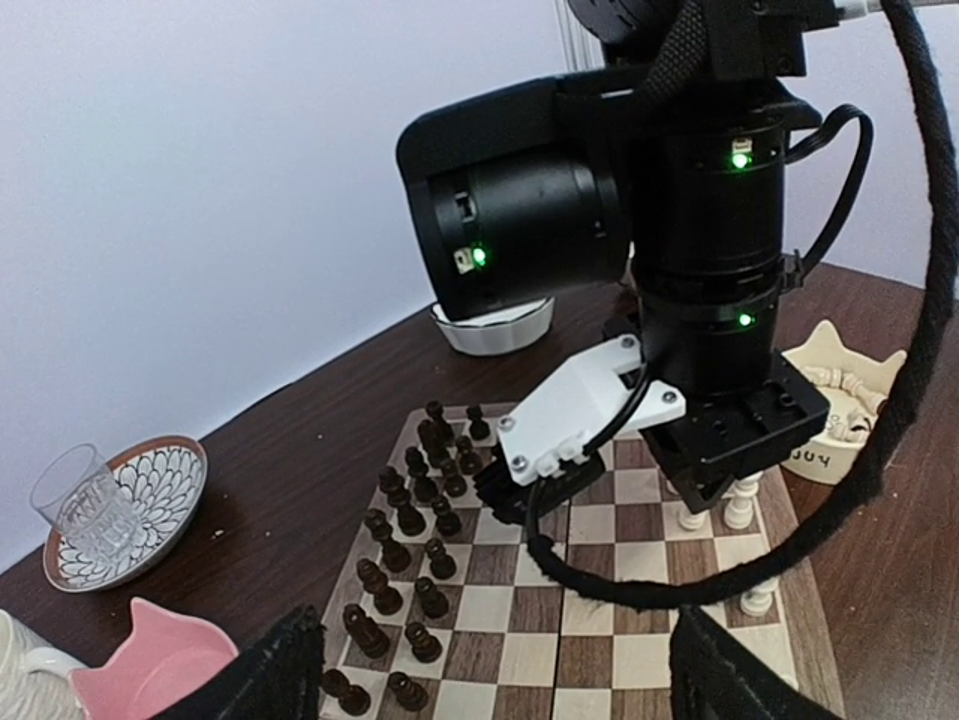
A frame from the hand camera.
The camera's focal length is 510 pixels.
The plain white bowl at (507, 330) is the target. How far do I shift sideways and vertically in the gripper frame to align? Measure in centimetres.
Right: 0.8 cm, down: 8.2 cm

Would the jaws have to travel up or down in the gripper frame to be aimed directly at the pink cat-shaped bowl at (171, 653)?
Down

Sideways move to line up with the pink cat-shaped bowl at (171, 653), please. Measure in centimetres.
Left: 22.5 cm

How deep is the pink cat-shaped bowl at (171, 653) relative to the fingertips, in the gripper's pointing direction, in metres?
0.096 m

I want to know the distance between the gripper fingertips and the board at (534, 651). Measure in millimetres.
168 mm

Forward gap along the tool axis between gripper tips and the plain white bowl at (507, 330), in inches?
16.5 in

